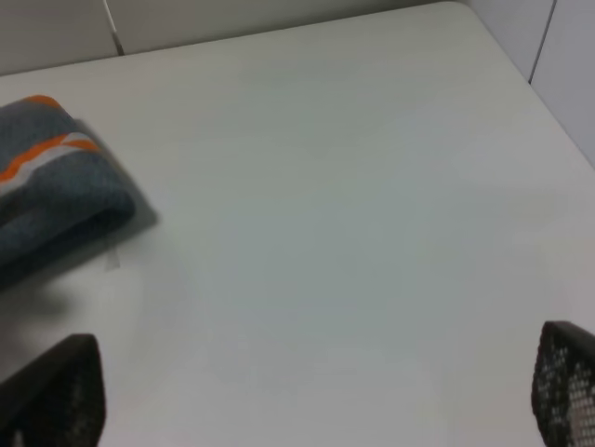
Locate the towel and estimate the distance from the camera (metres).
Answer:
(56,196), 0.461 metres

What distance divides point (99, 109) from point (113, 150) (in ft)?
0.220

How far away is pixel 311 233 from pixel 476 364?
16.4 centimetres

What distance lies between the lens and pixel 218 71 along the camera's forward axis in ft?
2.038

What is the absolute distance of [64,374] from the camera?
0.106 meters

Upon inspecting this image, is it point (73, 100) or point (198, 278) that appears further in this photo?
point (73, 100)

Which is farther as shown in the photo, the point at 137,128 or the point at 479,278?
the point at 137,128

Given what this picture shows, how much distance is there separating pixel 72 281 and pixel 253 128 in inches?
8.75

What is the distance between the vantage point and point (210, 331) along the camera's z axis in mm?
420

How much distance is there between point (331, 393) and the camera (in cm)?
38.7

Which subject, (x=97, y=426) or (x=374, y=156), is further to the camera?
(x=374, y=156)

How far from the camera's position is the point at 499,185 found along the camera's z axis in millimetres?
500

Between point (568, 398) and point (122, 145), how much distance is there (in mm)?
504

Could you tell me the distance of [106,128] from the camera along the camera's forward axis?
56.9 cm

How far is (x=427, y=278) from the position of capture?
1.448ft

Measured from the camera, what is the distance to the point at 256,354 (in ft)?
1.337

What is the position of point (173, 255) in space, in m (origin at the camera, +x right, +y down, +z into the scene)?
(-0.103, 0.026, 0.466)

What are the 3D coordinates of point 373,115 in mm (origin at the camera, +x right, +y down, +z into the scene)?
(74, -108, 565)
